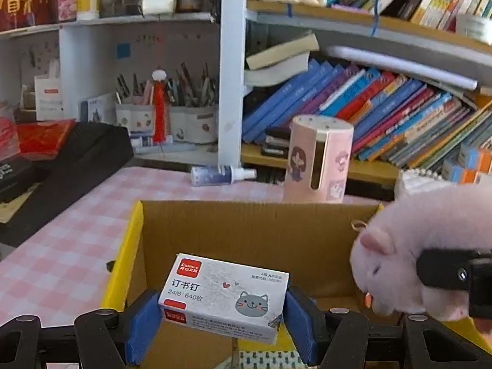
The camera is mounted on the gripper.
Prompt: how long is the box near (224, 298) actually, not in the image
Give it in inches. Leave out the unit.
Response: 1.8

